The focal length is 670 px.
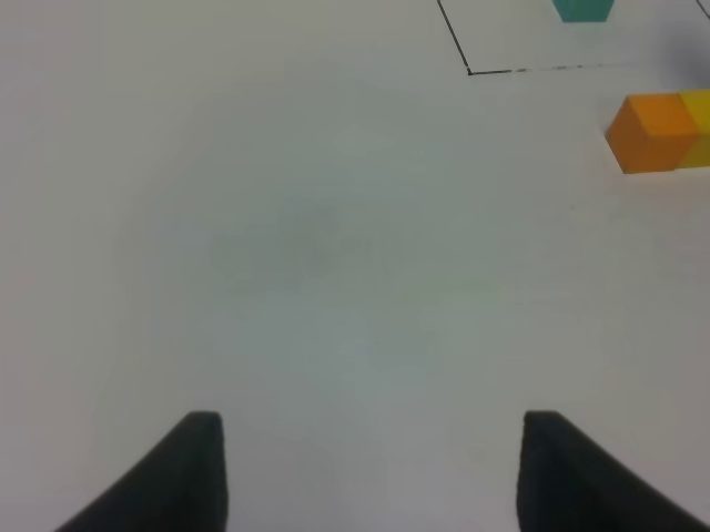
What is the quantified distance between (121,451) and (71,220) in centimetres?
16.0

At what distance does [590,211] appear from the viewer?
458 mm

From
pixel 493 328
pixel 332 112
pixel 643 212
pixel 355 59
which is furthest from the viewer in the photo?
pixel 355 59

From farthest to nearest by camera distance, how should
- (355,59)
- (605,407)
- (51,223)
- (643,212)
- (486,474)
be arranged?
(355,59), (643,212), (51,223), (605,407), (486,474)

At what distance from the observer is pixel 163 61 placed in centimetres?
52.0

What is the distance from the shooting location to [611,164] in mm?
483

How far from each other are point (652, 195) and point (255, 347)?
0.290m

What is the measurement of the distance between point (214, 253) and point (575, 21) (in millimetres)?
373

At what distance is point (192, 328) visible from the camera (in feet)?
1.282

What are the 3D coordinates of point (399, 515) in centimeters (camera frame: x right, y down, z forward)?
(2.3, 12.6, 33.8)

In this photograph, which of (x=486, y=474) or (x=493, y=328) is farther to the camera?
(x=493, y=328)

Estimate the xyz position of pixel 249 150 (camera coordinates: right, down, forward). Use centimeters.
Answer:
(-7.3, -7.9, 47.3)

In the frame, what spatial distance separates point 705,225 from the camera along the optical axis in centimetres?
45.5

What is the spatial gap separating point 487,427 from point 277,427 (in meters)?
0.113

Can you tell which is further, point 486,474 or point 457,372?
point 457,372

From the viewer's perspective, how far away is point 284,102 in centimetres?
50.2

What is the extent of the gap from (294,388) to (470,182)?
193 mm

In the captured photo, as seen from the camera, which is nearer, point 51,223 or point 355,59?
point 51,223

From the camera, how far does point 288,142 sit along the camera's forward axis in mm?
479

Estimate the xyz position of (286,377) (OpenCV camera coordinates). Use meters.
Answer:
(-0.037, 0.064, 0.377)

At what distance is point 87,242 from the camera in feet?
1.381

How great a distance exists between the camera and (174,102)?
1.626ft

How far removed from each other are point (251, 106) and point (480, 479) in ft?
0.999
